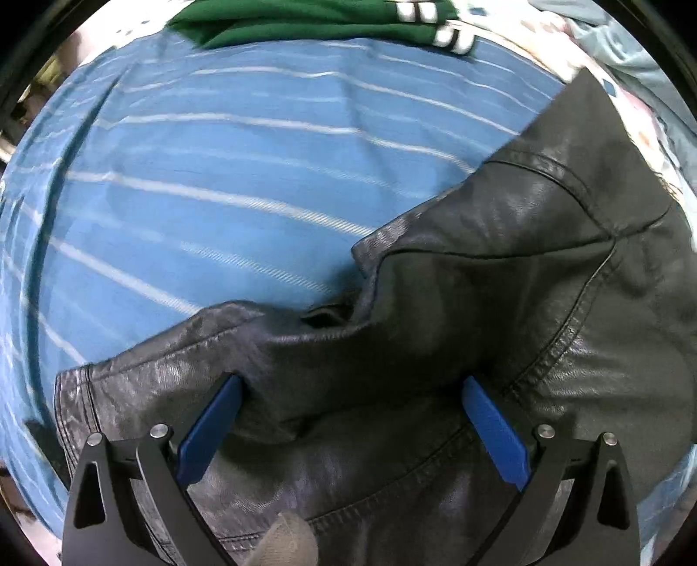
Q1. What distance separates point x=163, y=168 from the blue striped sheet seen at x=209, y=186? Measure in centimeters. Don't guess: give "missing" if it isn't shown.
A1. about 5.5 cm

